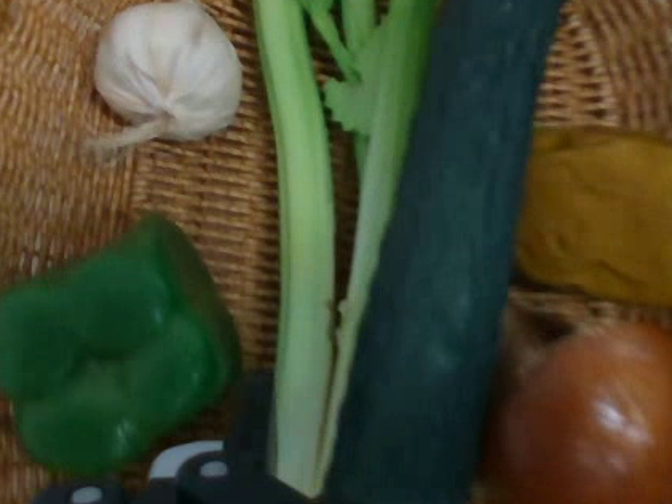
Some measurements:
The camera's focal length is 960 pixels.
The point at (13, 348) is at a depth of 24.9 centimetres.
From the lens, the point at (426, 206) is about 25.9 centimetres away.
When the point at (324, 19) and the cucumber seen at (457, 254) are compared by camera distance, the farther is the point at (324, 19).
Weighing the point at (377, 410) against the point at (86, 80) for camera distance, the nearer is the point at (377, 410).
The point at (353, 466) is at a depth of 24.6 centimetres.
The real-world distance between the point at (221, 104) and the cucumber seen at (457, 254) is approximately 10.8 centimetres.
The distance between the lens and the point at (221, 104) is 32.0 centimetres.
